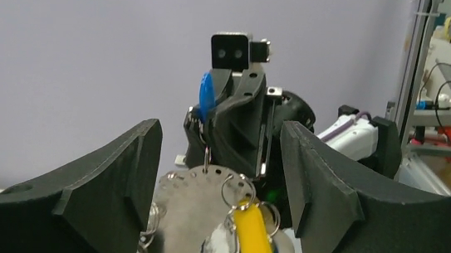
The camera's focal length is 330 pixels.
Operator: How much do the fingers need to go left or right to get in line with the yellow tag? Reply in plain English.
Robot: Roughly 1.9 cm to the right.
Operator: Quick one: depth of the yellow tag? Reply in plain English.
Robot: Somewhere near 20.6 cm.
